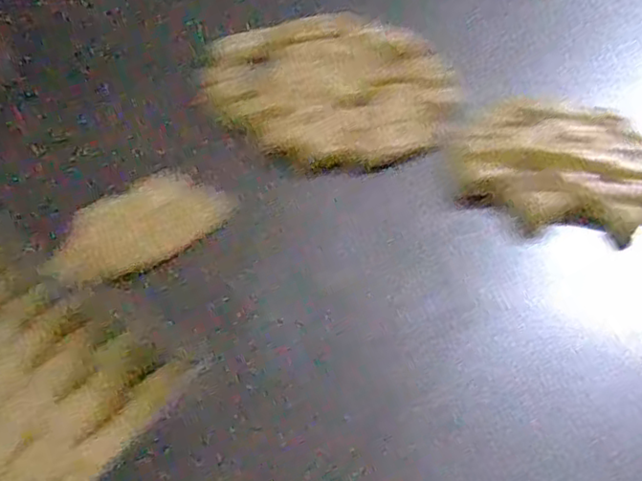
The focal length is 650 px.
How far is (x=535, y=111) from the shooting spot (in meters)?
0.796

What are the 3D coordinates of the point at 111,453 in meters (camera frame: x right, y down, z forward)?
(-0.169, 0.172, 0.525)

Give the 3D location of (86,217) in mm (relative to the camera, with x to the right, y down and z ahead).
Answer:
(-236, -23, 652)

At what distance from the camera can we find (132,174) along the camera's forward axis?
27.63 inches

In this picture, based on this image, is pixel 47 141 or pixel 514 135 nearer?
pixel 47 141

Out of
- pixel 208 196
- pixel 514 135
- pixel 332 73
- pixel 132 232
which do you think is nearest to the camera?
pixel 132 232

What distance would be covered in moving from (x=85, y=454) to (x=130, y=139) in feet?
1.183

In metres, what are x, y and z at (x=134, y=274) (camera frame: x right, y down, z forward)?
(-0.180, 0.033, 0.627)

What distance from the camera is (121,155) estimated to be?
2.326 feet

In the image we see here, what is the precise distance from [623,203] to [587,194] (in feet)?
0.128

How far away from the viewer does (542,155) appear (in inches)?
30.39

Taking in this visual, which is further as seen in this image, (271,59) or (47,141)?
(271,59)

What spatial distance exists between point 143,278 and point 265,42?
416 mm

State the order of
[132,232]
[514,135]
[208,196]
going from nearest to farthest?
[132,232] → [208,196] → [514,135]

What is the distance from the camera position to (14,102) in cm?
71.6

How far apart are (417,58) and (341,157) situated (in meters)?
0.208

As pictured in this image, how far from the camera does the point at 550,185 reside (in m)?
0.736

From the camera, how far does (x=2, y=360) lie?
573 millimetres

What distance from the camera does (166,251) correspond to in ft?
2.158

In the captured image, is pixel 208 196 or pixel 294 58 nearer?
pixel 208 196

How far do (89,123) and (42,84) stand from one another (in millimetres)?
72

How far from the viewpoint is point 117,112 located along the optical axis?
0.750 m

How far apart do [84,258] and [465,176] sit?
1.390ft
